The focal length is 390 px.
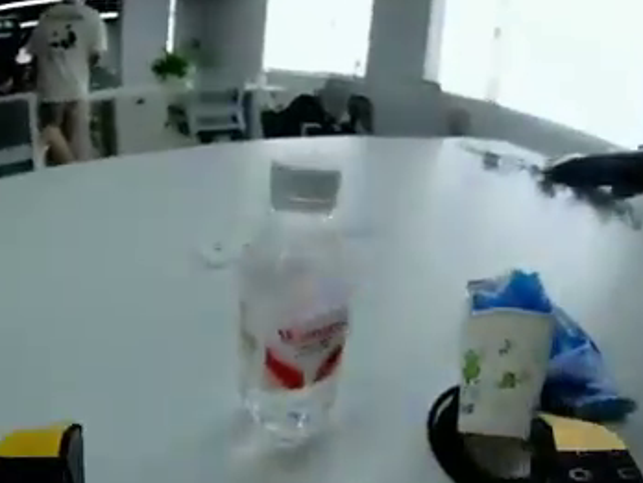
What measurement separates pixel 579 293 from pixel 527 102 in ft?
7.139

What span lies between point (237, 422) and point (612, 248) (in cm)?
78.2

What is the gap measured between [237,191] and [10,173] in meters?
1.830

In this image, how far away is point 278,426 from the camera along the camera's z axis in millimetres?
221

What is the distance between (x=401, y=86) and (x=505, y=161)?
55.2 cm

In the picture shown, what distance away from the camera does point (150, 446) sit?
0.700 feet

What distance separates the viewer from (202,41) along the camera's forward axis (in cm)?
500.1

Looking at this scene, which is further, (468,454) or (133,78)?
(133,78)

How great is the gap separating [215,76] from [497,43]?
2365mm

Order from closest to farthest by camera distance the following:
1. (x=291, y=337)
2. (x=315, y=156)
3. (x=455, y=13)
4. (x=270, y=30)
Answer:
(x=291, y=337)
(x=315, y=156)
(x=455, y=13)
(x=270, y=30)

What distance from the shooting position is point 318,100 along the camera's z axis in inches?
104.57

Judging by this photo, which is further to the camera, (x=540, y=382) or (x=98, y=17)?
(x=98, y=17)

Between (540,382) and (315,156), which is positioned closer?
(540,382)

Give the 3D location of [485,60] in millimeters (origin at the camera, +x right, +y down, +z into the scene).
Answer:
(1128, -1237, 2316)

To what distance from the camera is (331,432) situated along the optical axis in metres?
0.247

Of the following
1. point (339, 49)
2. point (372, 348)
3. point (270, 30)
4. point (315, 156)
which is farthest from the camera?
point (270, 30)

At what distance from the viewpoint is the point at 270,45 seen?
403.6 cm

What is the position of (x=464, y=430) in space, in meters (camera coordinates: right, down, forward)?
(0.096, 0.122, 0.225)

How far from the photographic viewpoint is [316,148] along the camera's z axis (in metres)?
1.049

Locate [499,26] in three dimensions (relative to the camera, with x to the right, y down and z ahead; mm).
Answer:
(1210, -1436, 2152)

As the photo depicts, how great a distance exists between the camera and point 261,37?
13.552ft

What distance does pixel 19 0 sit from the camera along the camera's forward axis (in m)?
3.160

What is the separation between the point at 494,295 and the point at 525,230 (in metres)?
0.353
